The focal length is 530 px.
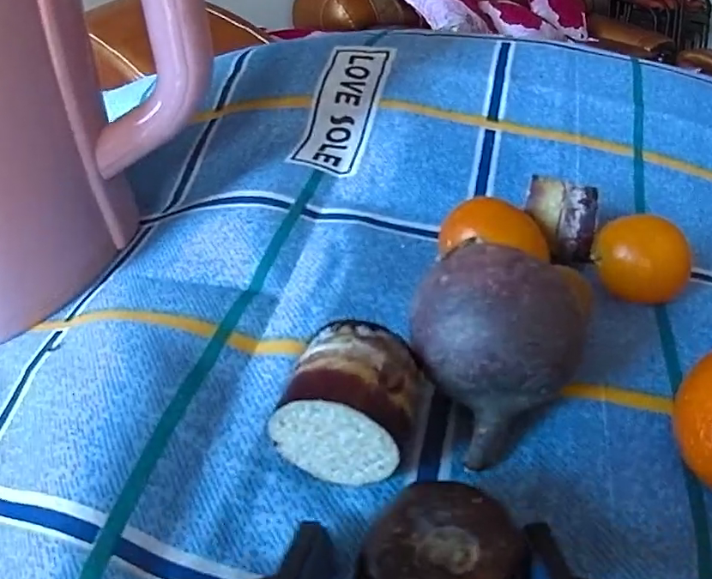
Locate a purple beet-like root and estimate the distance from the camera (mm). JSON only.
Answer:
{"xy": [496, 338], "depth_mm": 121}

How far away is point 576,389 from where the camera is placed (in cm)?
15.3

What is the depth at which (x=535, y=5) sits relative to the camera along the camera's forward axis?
2446 mm

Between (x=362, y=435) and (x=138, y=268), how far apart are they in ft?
0.485

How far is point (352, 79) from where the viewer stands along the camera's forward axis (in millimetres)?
282

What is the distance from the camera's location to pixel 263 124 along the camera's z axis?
0.281m

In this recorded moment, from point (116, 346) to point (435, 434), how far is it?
11.3 cm

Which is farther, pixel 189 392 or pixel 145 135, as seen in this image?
pixel 145 135

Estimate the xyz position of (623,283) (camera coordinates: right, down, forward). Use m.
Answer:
(0.098, -0.006, 0.178)

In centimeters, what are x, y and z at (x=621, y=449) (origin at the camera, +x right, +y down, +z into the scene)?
(7.6, 4.4, 13.2)

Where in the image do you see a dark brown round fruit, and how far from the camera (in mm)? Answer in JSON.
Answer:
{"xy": [443, 561], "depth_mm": 92}

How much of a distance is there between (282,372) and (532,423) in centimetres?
7.8

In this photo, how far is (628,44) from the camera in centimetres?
260.3

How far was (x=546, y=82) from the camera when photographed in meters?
0.267

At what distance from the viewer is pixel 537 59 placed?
0.276 meters

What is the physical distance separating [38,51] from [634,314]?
0.257 meters

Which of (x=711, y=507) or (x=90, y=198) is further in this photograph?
(x=90, y=198)

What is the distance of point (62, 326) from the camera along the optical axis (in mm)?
196

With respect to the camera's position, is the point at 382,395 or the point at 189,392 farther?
the point at 189,392
